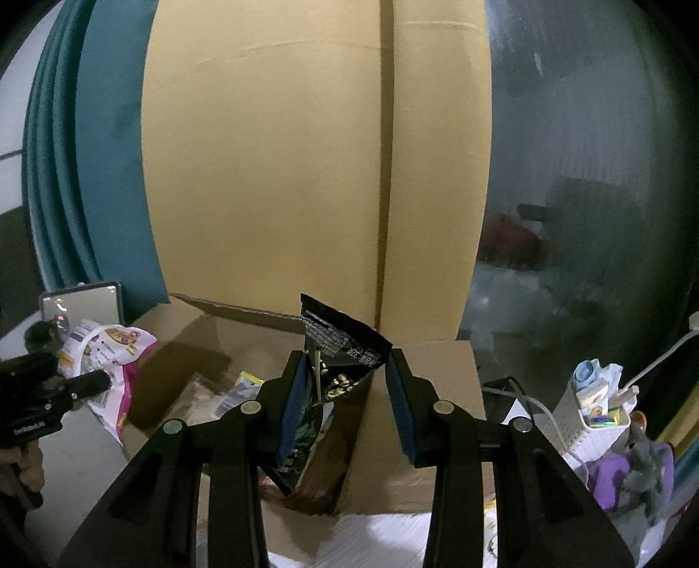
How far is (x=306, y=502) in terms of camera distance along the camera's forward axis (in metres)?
0.189

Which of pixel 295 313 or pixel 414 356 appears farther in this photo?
pixel 295 313

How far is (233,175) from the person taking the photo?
0.266 metres

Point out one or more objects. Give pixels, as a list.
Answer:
- black snack bag (337, 363)
- white bag (107, 358)
- white basket (599, 411)

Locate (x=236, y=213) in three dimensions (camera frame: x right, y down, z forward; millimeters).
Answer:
(-130, -84, 291)

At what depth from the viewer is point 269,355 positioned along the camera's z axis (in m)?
0.392

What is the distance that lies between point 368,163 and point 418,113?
0.292 ft

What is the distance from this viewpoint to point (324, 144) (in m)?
0.248

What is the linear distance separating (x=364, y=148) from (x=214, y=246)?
22.1 cm

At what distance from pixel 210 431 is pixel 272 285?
0.280m

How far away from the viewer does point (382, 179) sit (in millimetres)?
272

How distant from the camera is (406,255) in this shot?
257 mm

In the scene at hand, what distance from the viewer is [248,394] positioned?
0.358 m

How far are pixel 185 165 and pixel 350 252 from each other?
23.3 centimetres

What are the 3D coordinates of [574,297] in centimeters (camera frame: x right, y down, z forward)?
(47.7, 2.6, 41.4)

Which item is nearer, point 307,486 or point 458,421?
point 458,421

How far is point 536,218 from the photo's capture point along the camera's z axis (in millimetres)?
372

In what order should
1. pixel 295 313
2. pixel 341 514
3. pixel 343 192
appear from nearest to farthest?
pixel 341 514
pixel 343 192
pixel 295 313
